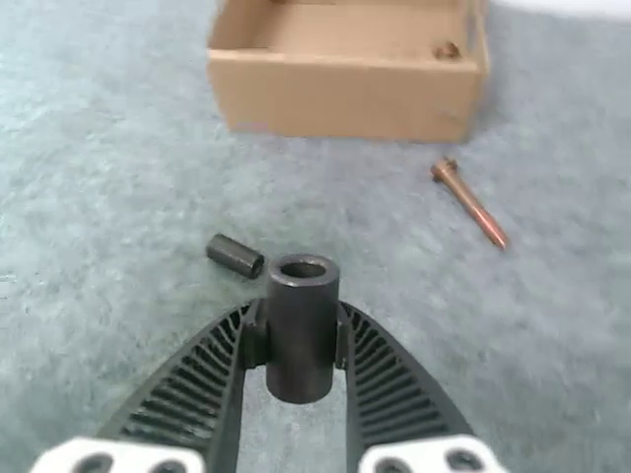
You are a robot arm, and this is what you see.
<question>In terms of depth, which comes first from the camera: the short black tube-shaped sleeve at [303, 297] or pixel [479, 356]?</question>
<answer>the short black tube-shaped sleeve at [303, 297]</answer>
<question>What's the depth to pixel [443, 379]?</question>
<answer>about 251 mm</answer>
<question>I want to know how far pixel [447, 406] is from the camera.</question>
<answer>about 88 mm</answer>
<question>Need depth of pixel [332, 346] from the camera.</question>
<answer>about 125 mm</answer>
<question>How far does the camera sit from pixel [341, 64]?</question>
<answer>about 296 mm</answer>
